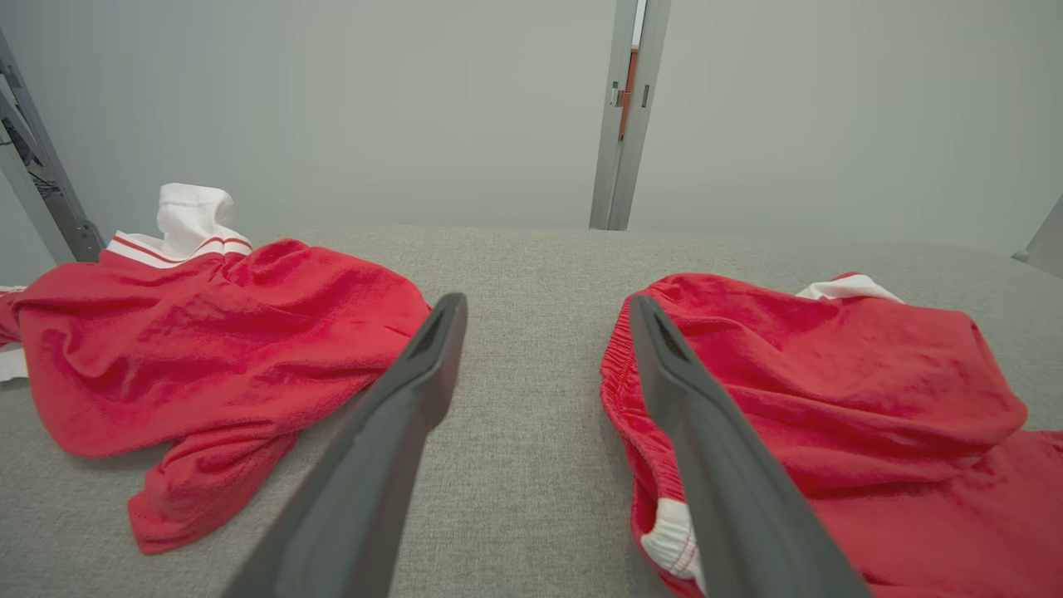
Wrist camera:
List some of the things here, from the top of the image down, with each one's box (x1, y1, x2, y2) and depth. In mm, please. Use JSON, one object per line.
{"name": "red garment", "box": [0, 233, 429, 553], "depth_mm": 225}
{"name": "red garment", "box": [601, 274, 1063, 598], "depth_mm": 187}

